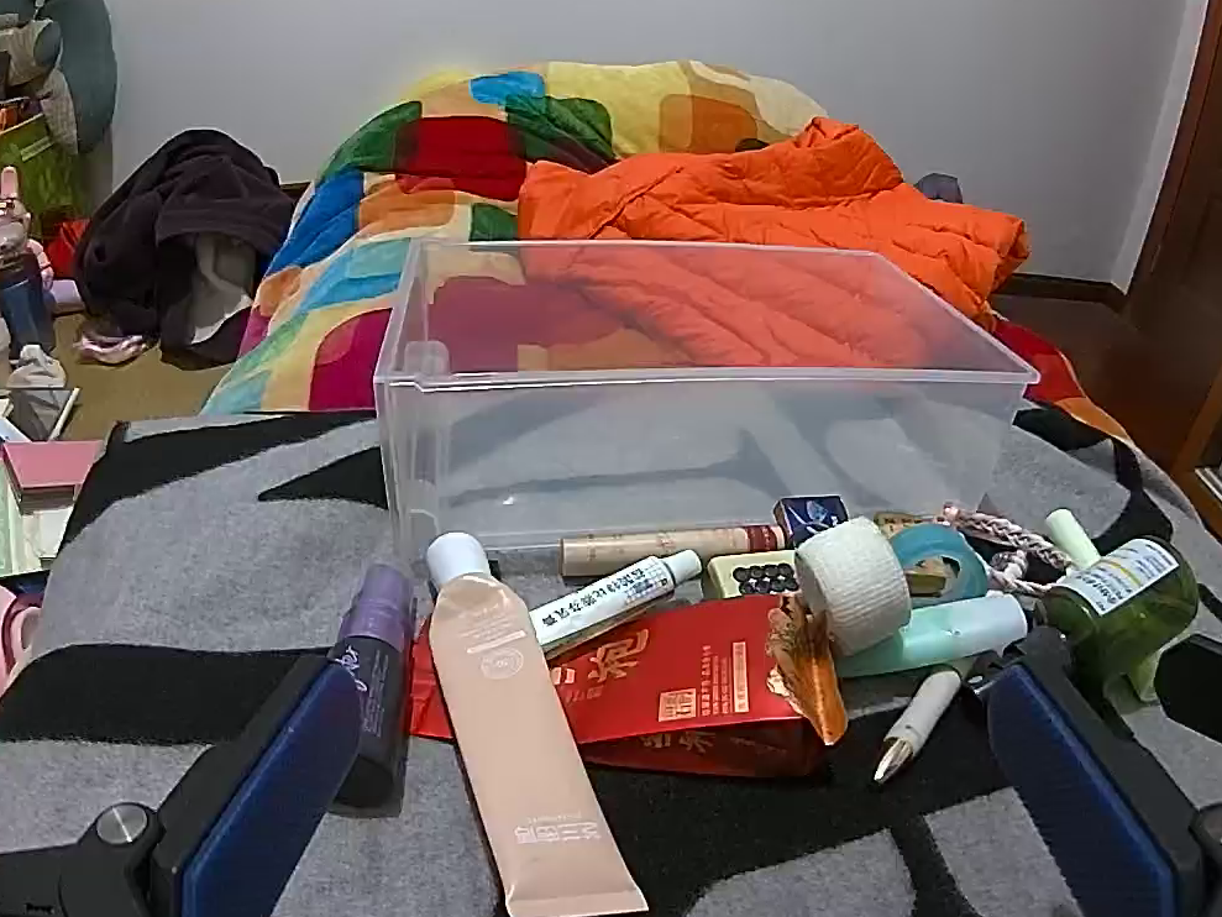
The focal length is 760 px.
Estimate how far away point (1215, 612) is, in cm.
28.2
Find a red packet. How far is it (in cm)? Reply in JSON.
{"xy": [688, 687], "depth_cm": 20.4}
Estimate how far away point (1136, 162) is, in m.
2.067
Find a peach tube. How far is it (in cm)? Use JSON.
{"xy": [522, 724], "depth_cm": 18.9}
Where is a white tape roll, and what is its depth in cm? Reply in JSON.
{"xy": [856, 581], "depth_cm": 21.3}
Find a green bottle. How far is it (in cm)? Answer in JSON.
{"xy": [1127, 607], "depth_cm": 21.8}
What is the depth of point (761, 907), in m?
0.165
